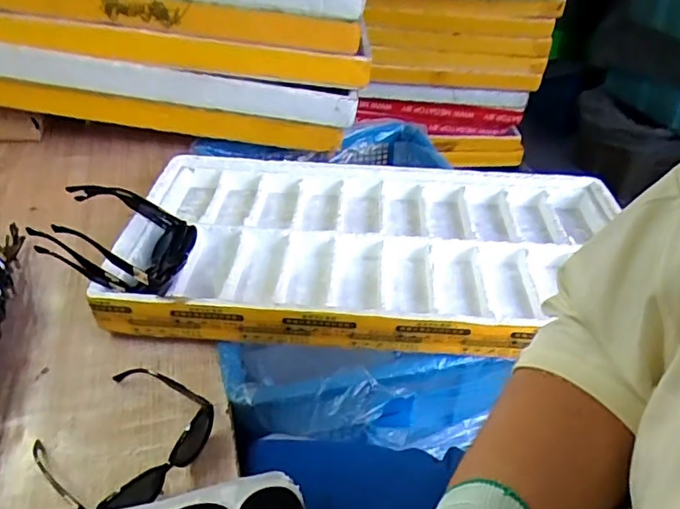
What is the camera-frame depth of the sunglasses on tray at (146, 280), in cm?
68.4
